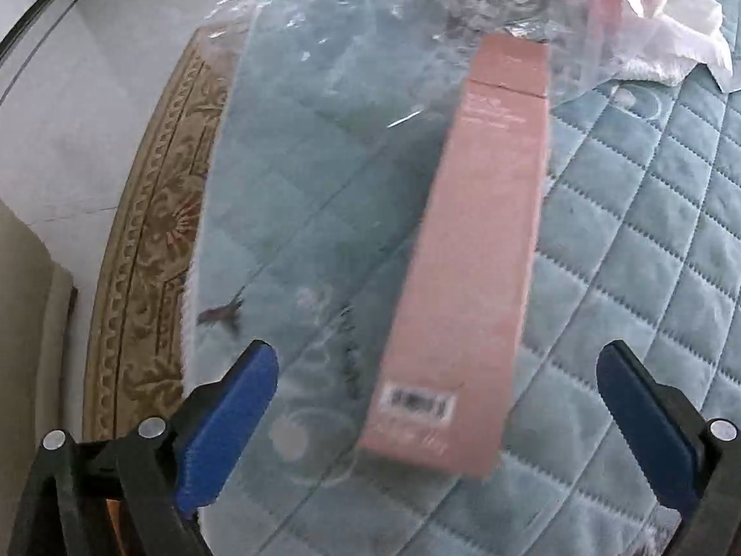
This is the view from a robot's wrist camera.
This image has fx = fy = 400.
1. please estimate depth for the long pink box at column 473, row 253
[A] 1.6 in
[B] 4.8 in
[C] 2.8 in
B
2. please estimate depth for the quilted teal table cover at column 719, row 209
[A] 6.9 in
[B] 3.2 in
A
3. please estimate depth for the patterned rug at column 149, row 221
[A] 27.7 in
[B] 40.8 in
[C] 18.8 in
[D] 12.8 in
A
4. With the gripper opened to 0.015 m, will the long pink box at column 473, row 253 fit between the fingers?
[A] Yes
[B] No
B
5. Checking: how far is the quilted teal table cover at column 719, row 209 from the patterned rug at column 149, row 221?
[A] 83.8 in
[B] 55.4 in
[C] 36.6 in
C
